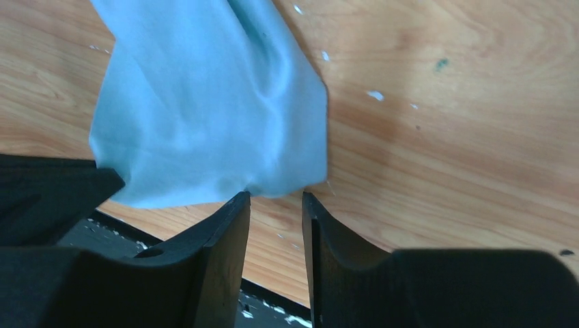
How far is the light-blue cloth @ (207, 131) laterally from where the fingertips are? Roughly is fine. Left 3 centimeters
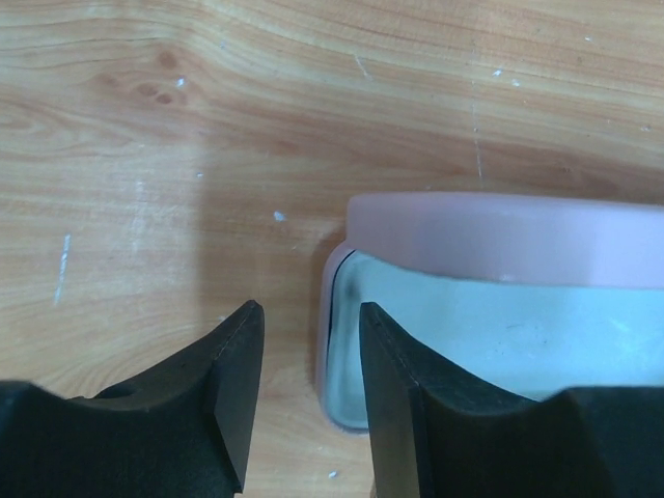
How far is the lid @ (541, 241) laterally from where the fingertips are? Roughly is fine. Right 4 centimeters
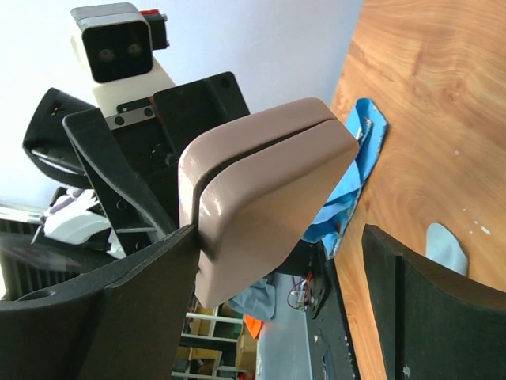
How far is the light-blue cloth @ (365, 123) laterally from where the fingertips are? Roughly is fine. Right 10 centimeters
